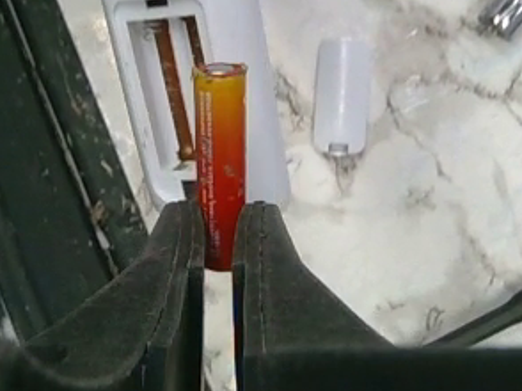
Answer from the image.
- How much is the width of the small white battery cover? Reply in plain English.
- Around 0.028 metres across.
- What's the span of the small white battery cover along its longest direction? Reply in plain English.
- 0.063 metres or so.
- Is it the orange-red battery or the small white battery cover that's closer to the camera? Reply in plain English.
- Should be the orange-red battery.
